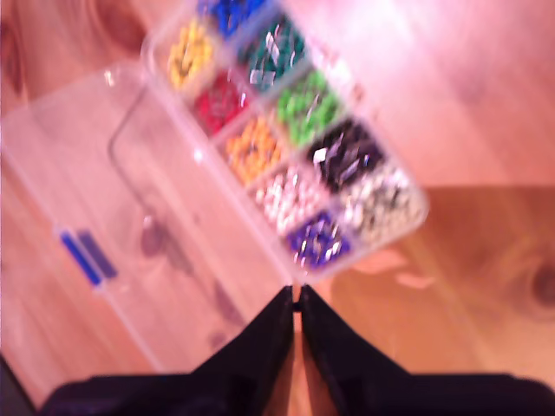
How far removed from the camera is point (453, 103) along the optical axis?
0.479 ft

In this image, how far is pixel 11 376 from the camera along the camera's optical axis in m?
0.278

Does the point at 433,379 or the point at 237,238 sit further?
the point at 237,238

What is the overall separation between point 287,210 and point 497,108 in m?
0.088

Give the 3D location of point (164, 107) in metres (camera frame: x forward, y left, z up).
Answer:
(0.186, 0.056, 0.050)

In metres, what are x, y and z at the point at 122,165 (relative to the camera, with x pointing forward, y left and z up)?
(0.203, 0.083, 0.025)

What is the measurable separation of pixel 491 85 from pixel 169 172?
0.472 feet

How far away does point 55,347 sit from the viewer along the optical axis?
0.259 meters

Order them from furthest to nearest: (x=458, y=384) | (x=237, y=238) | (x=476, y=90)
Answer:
(x=237, y=238)
(x=476, y=90)
(x=458, y=384)

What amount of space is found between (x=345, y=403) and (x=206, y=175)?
0.455ft

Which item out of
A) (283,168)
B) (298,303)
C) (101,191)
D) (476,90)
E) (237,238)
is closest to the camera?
(298,303)

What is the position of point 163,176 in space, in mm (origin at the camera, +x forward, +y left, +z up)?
(197, 60, 18)

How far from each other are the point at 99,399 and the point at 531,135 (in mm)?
152

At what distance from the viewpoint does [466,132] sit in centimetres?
14.7

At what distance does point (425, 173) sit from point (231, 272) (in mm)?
103

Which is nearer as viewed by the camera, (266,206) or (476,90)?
(476,90)

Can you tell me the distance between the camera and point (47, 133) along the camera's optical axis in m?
0.216

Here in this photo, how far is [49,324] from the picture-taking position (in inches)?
10.04

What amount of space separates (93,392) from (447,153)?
0.457ft

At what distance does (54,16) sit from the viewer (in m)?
0.196

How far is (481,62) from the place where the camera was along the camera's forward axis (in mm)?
140

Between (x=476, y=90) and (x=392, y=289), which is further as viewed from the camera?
(x=392, y=289)

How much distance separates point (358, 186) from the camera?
15.6cm
